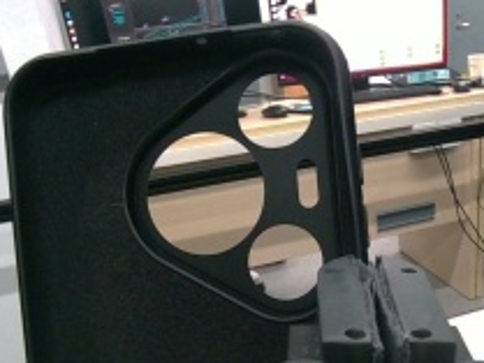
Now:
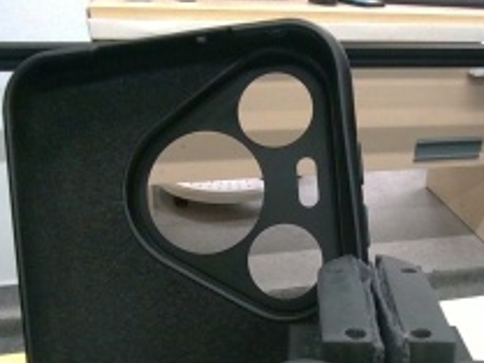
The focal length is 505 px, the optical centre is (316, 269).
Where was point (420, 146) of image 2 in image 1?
[381, 218]
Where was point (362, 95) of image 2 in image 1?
hidden
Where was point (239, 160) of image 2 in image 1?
hidden
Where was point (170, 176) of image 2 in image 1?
hidden
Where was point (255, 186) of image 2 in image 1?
hidden
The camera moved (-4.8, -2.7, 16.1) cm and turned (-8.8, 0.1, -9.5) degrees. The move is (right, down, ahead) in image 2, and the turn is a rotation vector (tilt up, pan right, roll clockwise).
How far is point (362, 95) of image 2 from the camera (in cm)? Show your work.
Same point in image 1: hidden, so can't triangulate
Depth ≈ 132.3 cm
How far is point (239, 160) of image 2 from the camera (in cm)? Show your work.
Same point in image 1: hidden, so can't triangulate
Depth ≈ 136.0 cm
